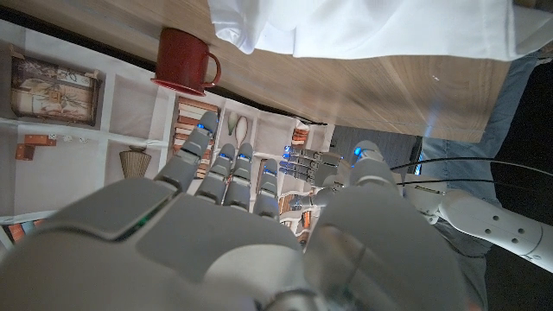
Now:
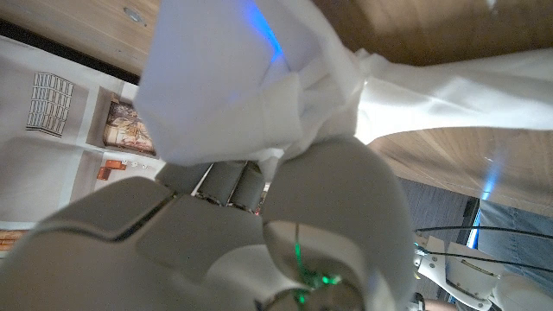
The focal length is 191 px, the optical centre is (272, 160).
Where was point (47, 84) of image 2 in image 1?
out of view
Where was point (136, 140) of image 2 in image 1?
[63, 108]
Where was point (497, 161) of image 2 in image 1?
[442, 78]
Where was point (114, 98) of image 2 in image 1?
[15, 52]
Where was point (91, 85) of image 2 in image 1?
out of view
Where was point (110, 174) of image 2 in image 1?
[34, 152]
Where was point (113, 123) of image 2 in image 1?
[23, 87]
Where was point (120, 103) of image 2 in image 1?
[27, 58]
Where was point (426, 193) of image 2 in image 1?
[380, 145]
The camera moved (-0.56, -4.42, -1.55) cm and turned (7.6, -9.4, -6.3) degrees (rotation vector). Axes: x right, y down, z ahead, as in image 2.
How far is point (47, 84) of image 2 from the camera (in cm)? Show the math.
In image 1: out of view, so can't triangulate
Depth by eye ≈ 44.8 cm
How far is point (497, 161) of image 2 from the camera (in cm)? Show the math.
In image 1: (442, 78)
Lens distortion: small, but non-square pixels can throw off triangulation
Depth by eye ≈ 24.9 cm
